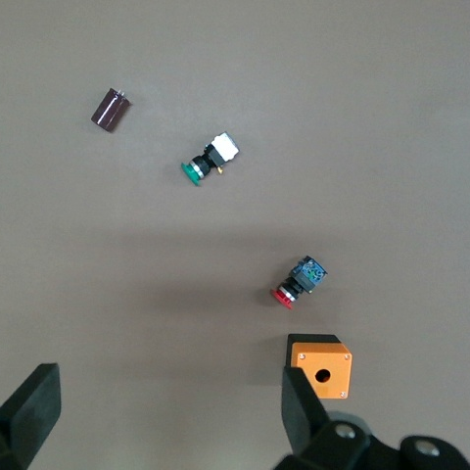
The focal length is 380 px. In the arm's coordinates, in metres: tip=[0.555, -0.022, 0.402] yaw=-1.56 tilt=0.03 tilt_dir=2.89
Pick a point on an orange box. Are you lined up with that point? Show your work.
Orange box: at (324, 357)
Going straight down, the gripper lands at: (191, 236)
Error right in the image ≈ 0.187 m
Error up in the image ≈ -0.168 m
Image right, in the arm's axes = (cos(yaw), sin(yaw)) = (cos(-1.56), sin(-1.56)) = (0.011, -1.000)
Image up, in the arm's axes = (-sin(yaw), cos(yaw)) = (1.000, 0.011)
Move = error right × image right + error up × image up = 0.187 × (0.011, -1.000) + (-0.168) × (1.000, 0.011) = (-0.166, -0.189) m
New position = tip + move = (0.555, -0.022) + (-0.166, -0.189) = (0.389, -0.211) m
Distance to move = √((-0.166)² + (-0.189)²) = 0.252 m
Lined up (within 0.02 m)? 0.252 ≥ 0.02, so no
